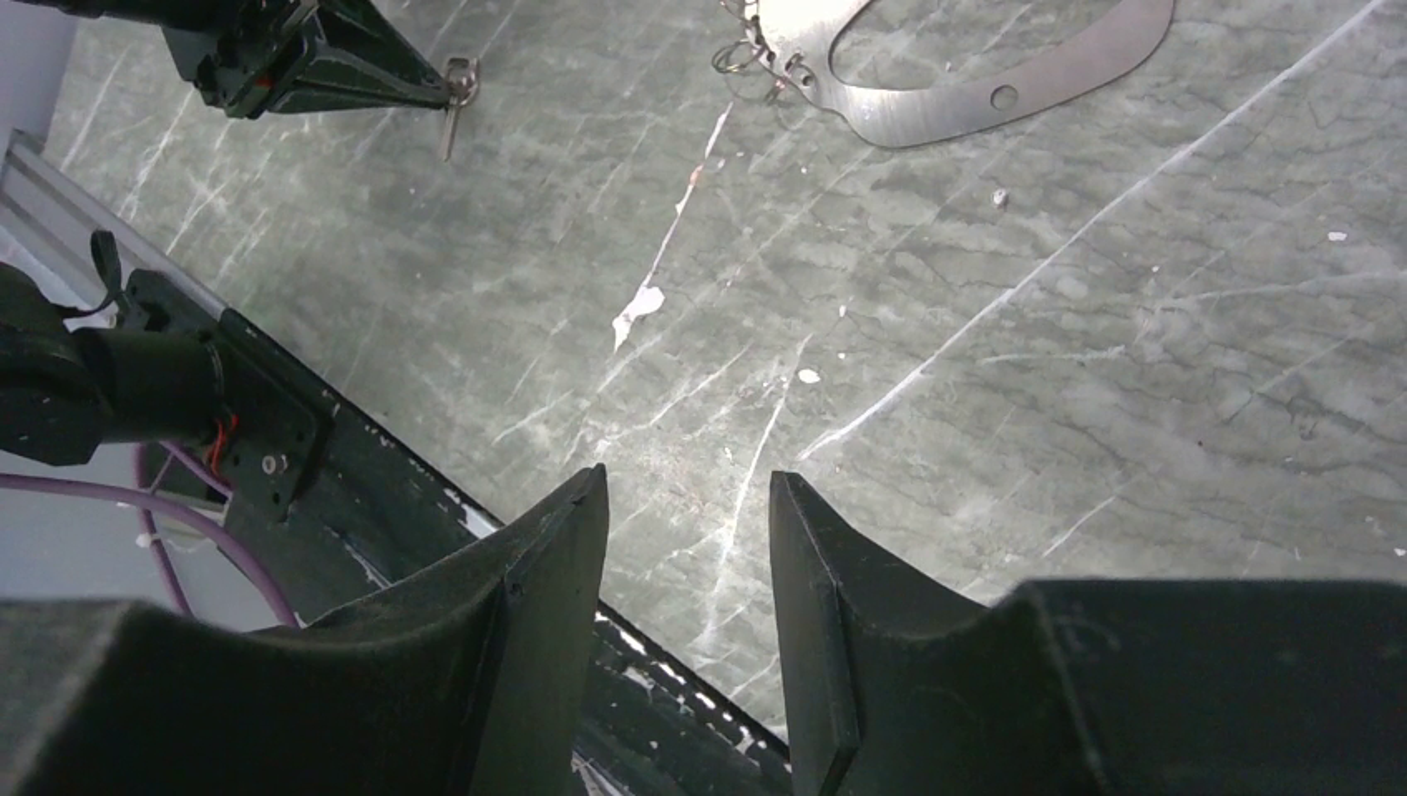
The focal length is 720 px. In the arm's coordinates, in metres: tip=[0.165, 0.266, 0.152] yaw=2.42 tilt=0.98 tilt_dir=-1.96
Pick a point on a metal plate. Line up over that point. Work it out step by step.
Metal plate: at (944, 111)
Going straight down, the gripper lands at: (862, 453)
Error right in the picture ≈ 0.031 m
Error up in the picture ≈ 0.126 m
Picture right, in the arm's axes = (cos(yaw), sin(yaw)) = (cos(2.42), sin(2.42)) = (-0.751, 0.661)
Picture up, in the arm's axes = (-sin(yaw), cos(yaw)) = (-0.661, -0.751)
Move = error right × picture right + error up × picture up = 0.031 × (-0.751, 0.661) + 0.126 × (-0.661, -0.751) = (-0.107, -0.074) m
Target = tip + move = (0.165, 0.266) + (-0.107, -0.074) = (0.058, 0.192) m
Length of the move = √((-0.107)² + (-0.074)²) = 0.130 m
Lined up already (within 0.02 m)? 0.130 ≥ 0.02, so no
